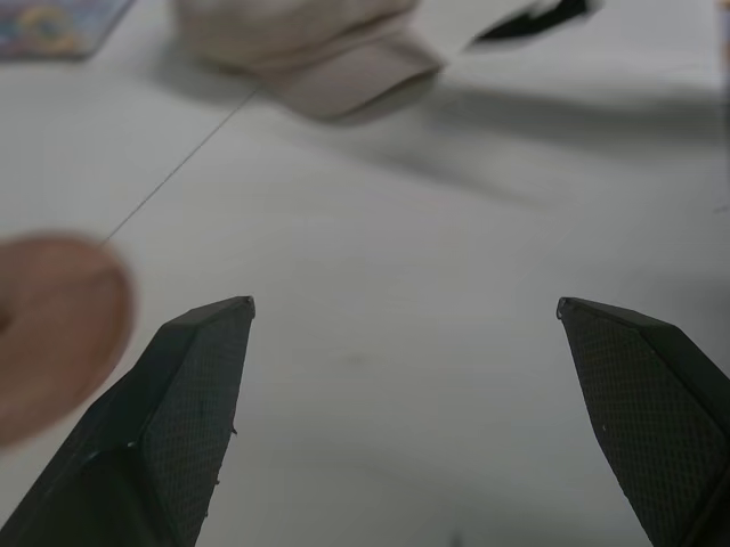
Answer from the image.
| closer to viewer point (663,452) vs point (394,56) | point (663,452) |
| lens-to-point (23,234) distance (metres) | 0.29 |
| cap position in the image | (308,45) |
